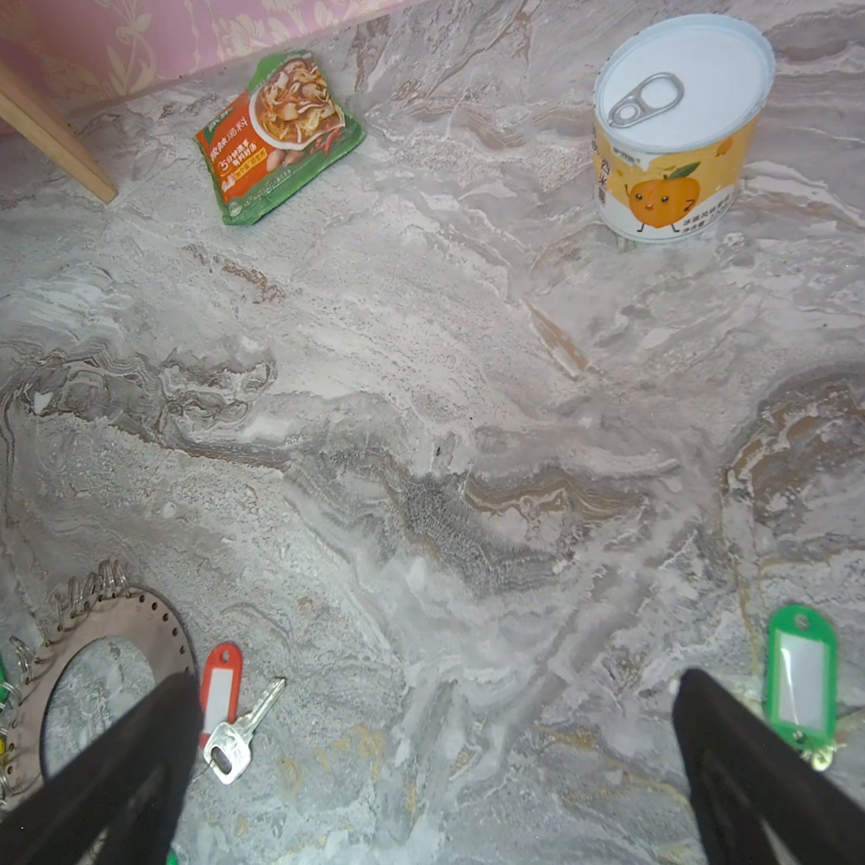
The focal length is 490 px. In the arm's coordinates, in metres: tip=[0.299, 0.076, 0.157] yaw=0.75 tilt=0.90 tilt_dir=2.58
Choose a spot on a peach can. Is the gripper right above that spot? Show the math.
Peach can: pixel (684, 82)
Going straight down, the gripper lands at: (525, 663)
Offset right in the image ≈ 0.101 m
Offset up in the image ≈ 0.229 m
Image right, in the arm's axes = (cos(yaw), sin(yaw)) = (cos(0.75), sin(0.75)) = (0.732, 0.682)
Image up, in the arm's axes = (-sin(yaw), cos(yaw)) = (-0.682, 0.732)
Move = offset right × image right + offset up × image up = 0.101 × (0.732, 0.682) + 0.229 × (-0.682, 0.732) = (-0.082, 0.237) m
Target = tip + move = (0.299, 0.076) + (-0.082, 0.237) = (0.217, 0.313) m
Length of the move = √((-0.082)² + 0.237²) = 0.251 m
Lined up (within 0.02 m)? 0.251 ≥ 0.02, so no
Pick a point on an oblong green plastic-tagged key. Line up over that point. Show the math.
Oblong green plastic-tagged key: pixel (799, 698)
Going straight down, the gripper lands at: (525, 663)
Offset right in the image ≈ 0.104 m
Offset up in the image ≈ -0.011 m
Image right, in the arm's axes = (cos(yaw), sin(yaw)) = (cos(0.75), sin(0.75)) = (0.732, 0.682)
Image up, in the arm's axes = (-sin(yaw), cos(yaw)) = (-0.682, 0.732)
Move = offset right × image right + offset up × image up = 0.104 × (0.732, 0.682) + (-0.011) × (-0.682, 0.732) = (0.084, 0.063) m
Target = tip + move = (0.299, 0.076) + (0.084, 0.063) = (0.383, 0.139) m
Length of the move = √(0.084² + 0.063²) = 0.105 m
Lined up before the move (within 0.02 m)? 0.105 ≥ 0.02, so no
